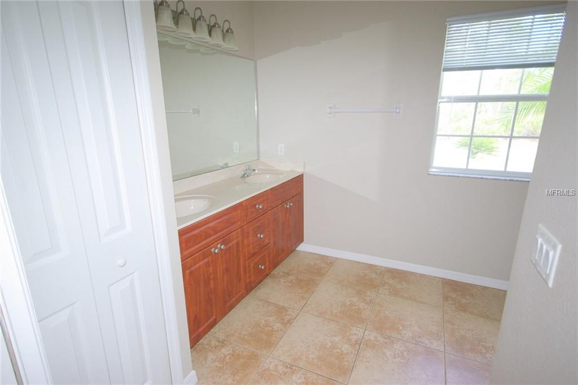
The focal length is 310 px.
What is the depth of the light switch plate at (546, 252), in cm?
78.5
